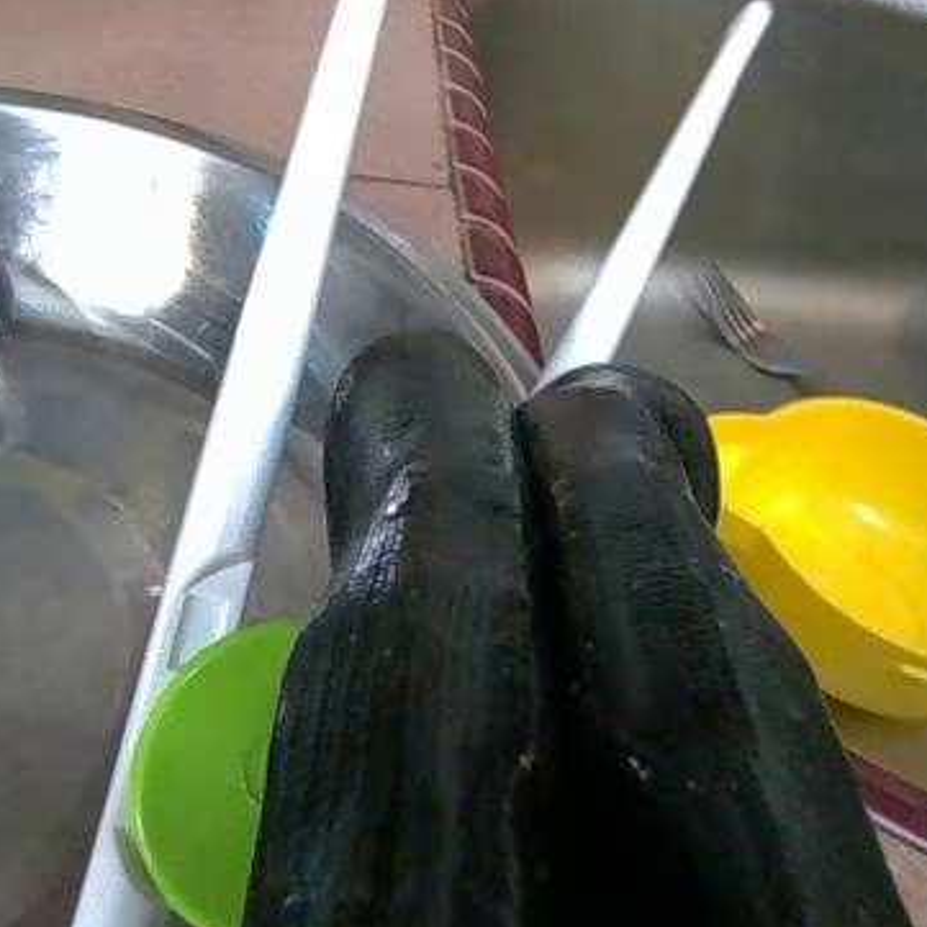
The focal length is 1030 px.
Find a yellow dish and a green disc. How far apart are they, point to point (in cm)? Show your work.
Yellow dish: pixel (905, 563), depth ≈ 33.5 cm
Green disc: pixel (204, 799), depth ≈ 7.5 cm
Gap across the image ≈ 17.4 cm
Depth gap = 33.5 - 7.5 = 26.0 cm
Distance = √(gap across the image² + depth gap²) = √(17.4² + 26.0²) = 31.3 cm
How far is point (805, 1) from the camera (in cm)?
37.5
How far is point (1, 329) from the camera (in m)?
0.175
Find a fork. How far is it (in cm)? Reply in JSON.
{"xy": [738, 317], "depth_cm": 43.8}
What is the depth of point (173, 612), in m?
0.110
